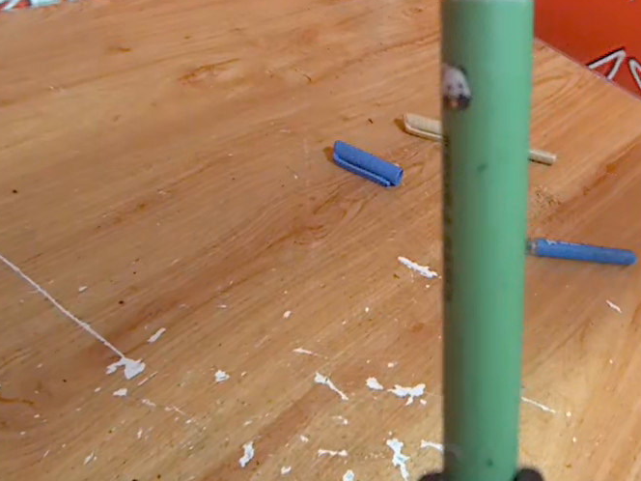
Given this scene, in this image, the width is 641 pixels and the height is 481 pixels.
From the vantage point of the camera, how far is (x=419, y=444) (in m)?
0.358

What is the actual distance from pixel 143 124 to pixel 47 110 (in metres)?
0.064

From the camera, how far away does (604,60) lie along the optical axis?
74.4cm

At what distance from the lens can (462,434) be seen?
0.091 meters

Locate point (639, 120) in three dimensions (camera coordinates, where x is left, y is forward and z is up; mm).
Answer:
(-329, 610, 114)

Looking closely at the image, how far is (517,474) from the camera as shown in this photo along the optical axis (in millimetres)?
90

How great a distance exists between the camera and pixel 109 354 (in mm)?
387

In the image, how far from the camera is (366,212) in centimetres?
47.8

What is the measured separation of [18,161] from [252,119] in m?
0.156

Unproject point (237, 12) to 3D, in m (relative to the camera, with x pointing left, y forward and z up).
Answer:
(0.077, 0.668, 0.217)

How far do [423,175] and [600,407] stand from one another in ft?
0.707

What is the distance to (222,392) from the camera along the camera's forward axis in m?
0.374

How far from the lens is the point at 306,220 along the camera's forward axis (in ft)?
1.532

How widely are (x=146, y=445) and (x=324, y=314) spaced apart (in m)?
0.112

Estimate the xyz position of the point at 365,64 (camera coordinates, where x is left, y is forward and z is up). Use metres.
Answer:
(-0.047, 0.625, 0.161)

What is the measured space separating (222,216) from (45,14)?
0.287 metres

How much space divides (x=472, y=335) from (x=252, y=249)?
36.1 centimetres

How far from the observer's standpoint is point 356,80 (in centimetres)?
60.4
